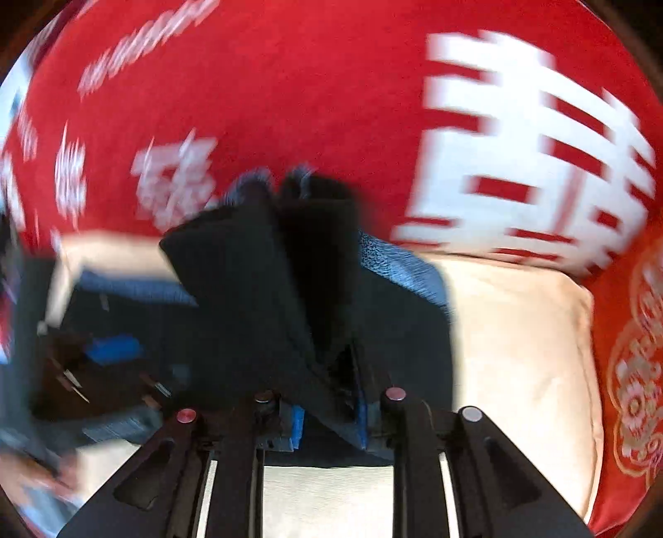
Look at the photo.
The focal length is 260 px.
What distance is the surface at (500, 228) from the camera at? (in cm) 22.0 centimeters
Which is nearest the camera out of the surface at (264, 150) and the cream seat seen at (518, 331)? The surface at (264, 150)
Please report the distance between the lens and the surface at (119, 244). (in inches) 14.3 inches
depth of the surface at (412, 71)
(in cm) 14.0 centimeters
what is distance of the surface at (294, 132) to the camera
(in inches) 7.8 inches
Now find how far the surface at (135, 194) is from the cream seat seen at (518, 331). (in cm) 54.9 centimeters
